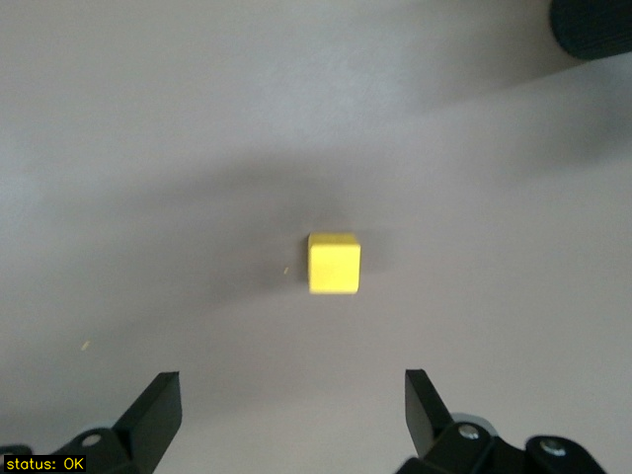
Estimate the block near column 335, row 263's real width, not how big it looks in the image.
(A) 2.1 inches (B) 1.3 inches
(A)
